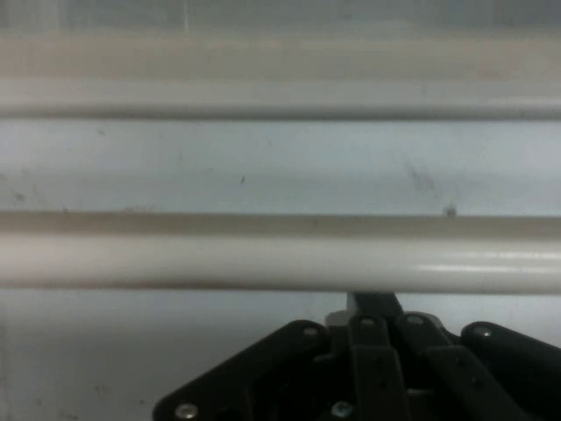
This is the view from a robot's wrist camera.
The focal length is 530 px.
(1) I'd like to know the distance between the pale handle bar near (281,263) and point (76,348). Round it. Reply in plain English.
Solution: Straight line: 15 centimetres.
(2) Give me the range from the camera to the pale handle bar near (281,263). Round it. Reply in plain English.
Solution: Its depth is about 13 centimetres.
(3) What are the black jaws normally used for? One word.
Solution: Gripping
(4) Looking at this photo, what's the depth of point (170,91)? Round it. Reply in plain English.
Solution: Point (170,91) sits about 11 centimetres away.
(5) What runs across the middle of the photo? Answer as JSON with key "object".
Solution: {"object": "pale horizontal bar"}
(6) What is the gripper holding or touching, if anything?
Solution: Its tip meets the pale bar; a firm grip isn't visible
